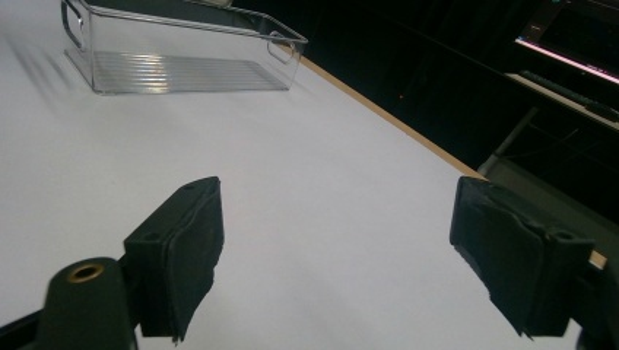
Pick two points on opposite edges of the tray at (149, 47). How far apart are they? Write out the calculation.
Actual size ≈ 27.1 cm
Edges: (64, 47), (304, 47)
Size in the image = 304 - 64 = 240 px
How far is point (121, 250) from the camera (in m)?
0.178
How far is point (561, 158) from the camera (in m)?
1.511
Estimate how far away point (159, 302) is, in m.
0.064
